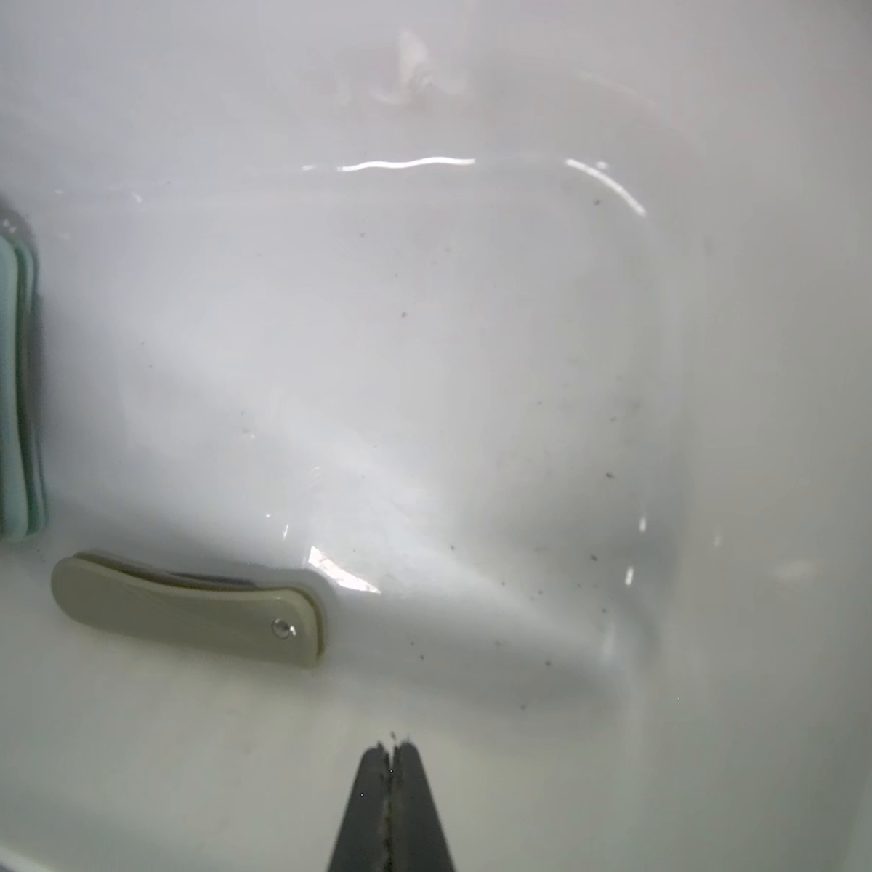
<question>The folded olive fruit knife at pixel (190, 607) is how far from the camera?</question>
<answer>Approx. 0.152m</answer>
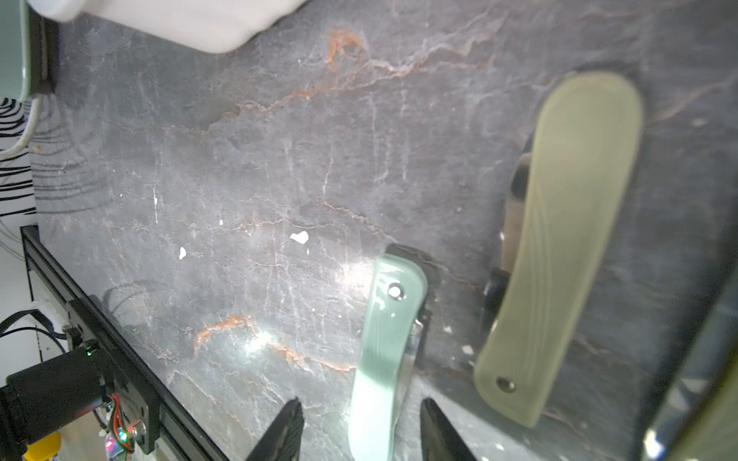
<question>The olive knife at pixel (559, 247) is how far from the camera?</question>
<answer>Approx. 0.074m</answer>
